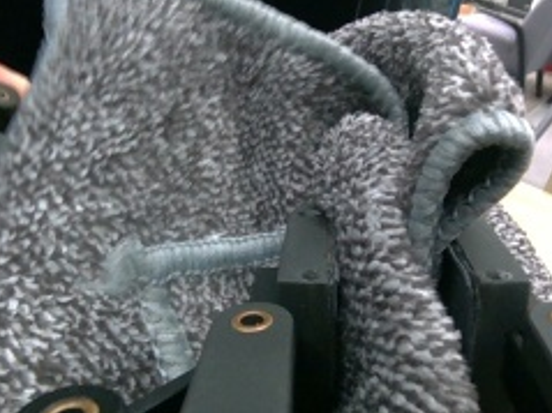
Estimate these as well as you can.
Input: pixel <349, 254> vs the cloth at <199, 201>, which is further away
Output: The cloth at <199, 201> is further.
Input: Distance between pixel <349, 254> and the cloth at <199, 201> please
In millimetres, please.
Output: About 40 mm, straight-line.
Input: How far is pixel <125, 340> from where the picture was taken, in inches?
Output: About 3.5 in.
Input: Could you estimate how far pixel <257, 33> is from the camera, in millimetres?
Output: I'd estimate 108 mm.
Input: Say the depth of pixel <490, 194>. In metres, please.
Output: About 0.076 m.
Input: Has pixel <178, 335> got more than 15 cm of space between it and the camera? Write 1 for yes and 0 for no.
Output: 0
